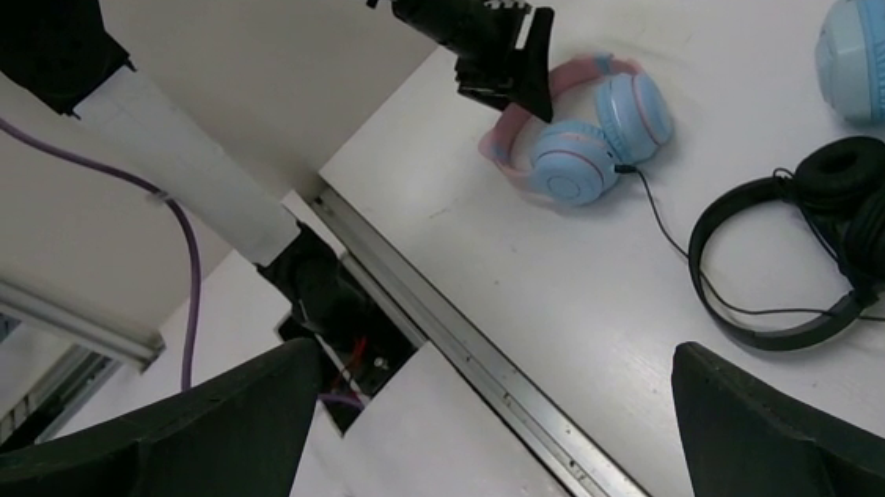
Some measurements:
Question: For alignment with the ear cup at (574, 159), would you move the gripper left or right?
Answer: Right.

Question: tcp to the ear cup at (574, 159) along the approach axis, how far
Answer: 0.367 metres.

